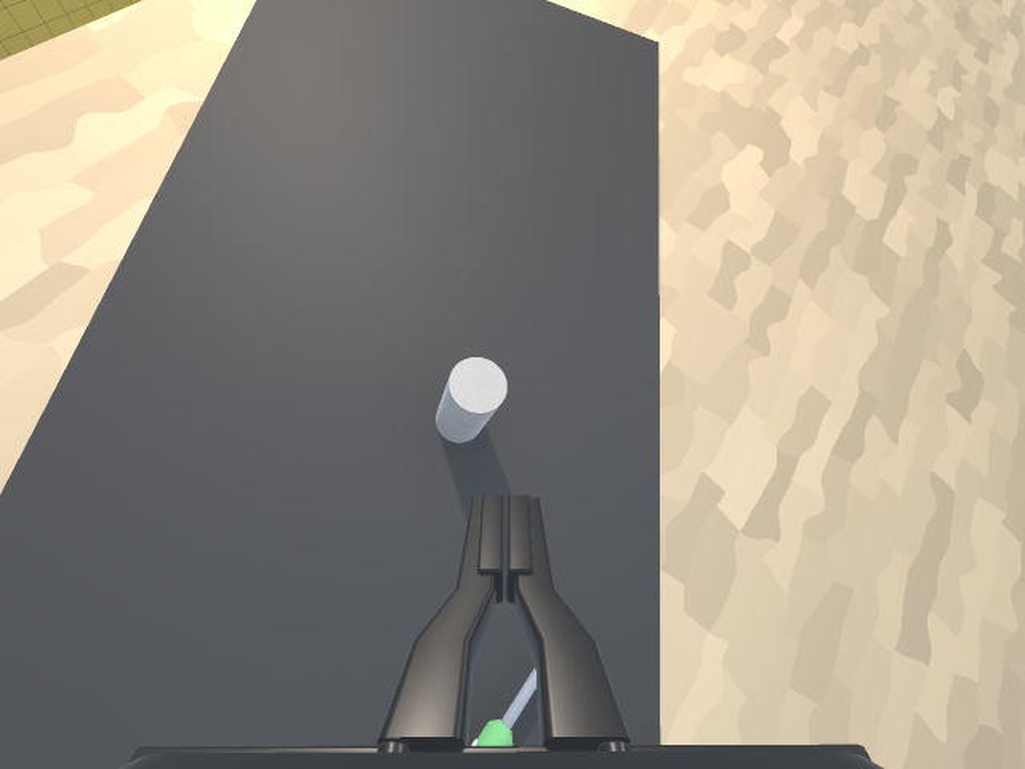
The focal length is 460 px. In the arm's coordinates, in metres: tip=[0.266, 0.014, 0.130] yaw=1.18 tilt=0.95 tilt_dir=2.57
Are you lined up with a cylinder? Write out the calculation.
Cylinder: at (470, 399)
Spot straight below the gripper: (465, 524)
Offset right in the picture ≈ -0.007 m
Offset up in the picture ≈ 0.041 m
Picture right, in the arm's axes = (cos(yaw), sin(yaw)) = (cos(1.18), sin(1.18)) = (0.381, 0.925)
Picture up, in the arm's axes = (-sin(yaw), cos(yaw)) = (-0.925, 0.381)
Move = offset right × picture right + offset up × picture up = -0.007 × (0.381, 0.925) + 0.041 × (-0.925, 0.381) = (-0.041, 0.009) m
New position = tip + move = (0.266, 0.014) + (-0.041, 0.009) = (0.225, 0.023) m
Length of the move = √((-0.041)² + 0.009²) = 0.042 m
Lined up (within 0.02 m)? 0.042 ≥ 0.02, so no
